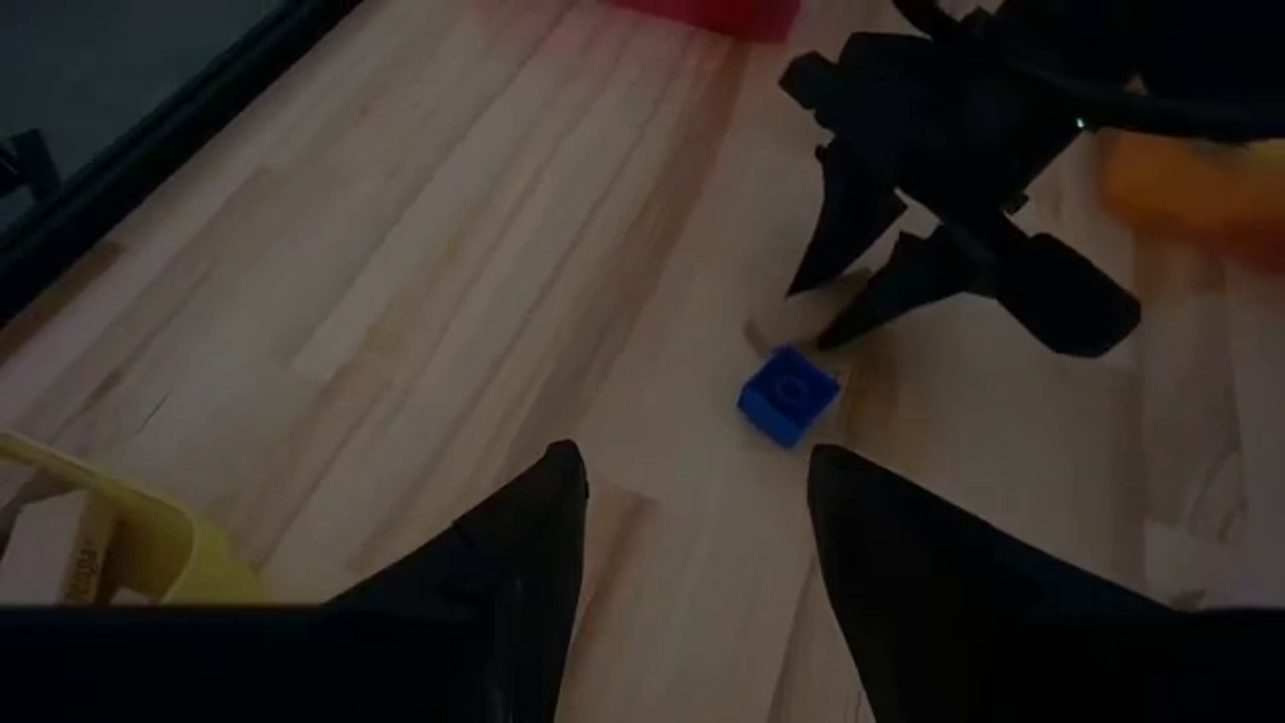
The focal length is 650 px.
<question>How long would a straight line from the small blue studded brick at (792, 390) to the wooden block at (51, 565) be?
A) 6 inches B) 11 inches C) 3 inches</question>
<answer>B) 11 inches</answer>
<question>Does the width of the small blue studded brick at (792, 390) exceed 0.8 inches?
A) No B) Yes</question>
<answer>B) Yes</answer>
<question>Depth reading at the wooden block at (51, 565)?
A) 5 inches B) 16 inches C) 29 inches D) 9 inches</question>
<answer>D) 9 inches</answer>
